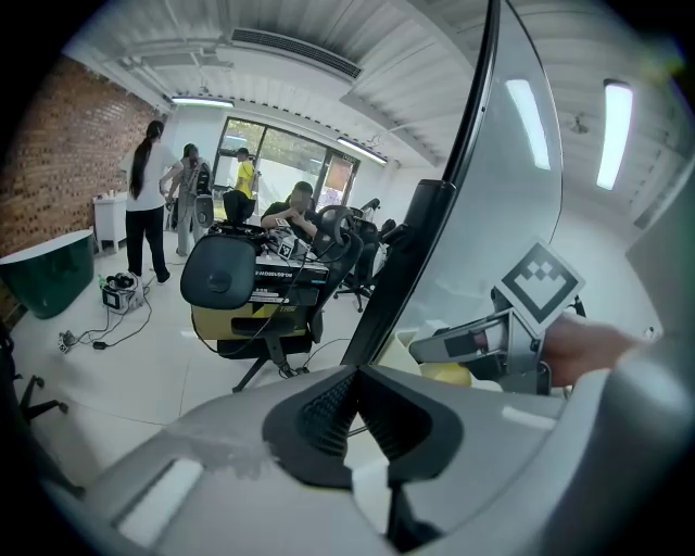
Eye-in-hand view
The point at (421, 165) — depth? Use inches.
Maybe 121.6 inches.
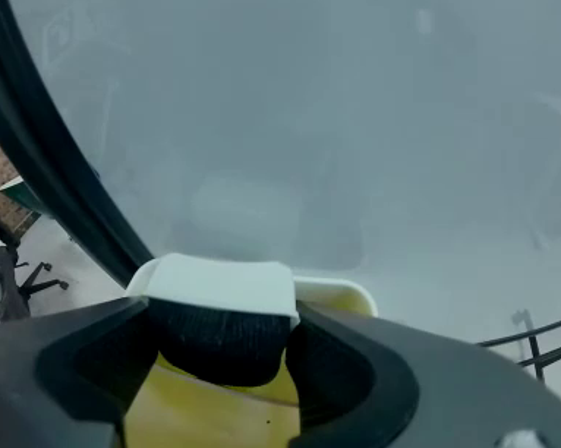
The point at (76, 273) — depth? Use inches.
Maybe 45.1 inches.
